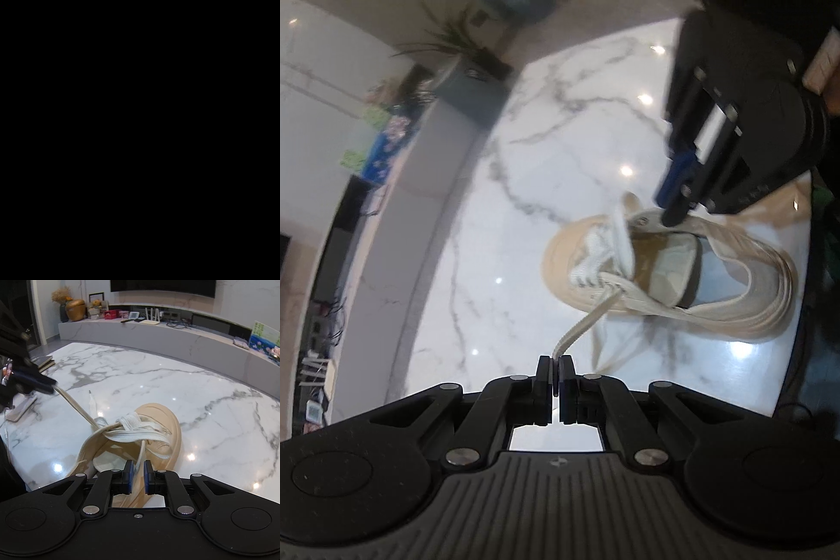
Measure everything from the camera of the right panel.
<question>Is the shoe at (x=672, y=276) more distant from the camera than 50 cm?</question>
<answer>no</answer>
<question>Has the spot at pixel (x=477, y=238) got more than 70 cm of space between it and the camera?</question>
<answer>no</answer>
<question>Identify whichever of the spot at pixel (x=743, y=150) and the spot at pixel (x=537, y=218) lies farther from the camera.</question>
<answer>the spot at pixel (x=537, y=218)</answer>
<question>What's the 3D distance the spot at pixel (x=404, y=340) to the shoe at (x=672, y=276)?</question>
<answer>Looks like 152.6 cm.</answer>
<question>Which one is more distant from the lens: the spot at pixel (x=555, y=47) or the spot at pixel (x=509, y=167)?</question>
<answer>It's the spot at pixel (x=555, y=47).</answer>
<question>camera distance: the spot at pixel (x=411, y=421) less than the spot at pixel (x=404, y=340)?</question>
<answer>yes</answer>
